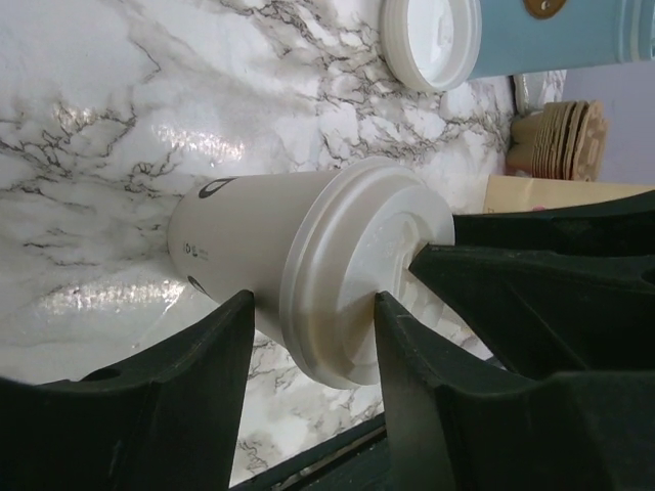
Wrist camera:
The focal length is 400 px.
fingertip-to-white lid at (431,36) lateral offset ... right by 3.4 inches
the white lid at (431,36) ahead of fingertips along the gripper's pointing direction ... 9.8 inches
